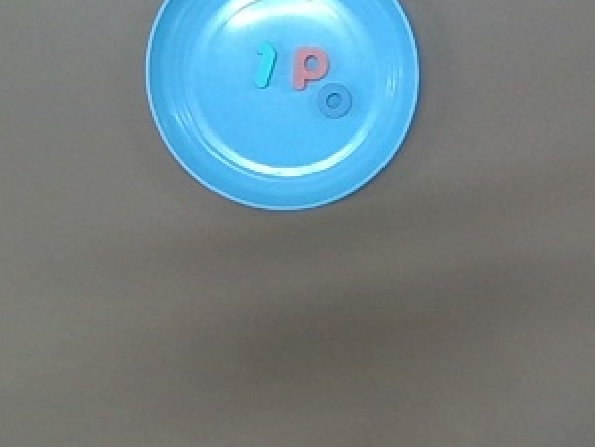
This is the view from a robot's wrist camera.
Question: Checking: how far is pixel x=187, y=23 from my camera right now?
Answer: Around 571 millimeters.

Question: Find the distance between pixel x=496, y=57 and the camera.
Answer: Roughly 574 millimeters from the viewpoint.

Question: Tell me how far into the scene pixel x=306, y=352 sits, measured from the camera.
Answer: Roughly 641 millimeters from the viewpoint.

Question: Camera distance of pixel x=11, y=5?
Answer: That's 587 millimeters.

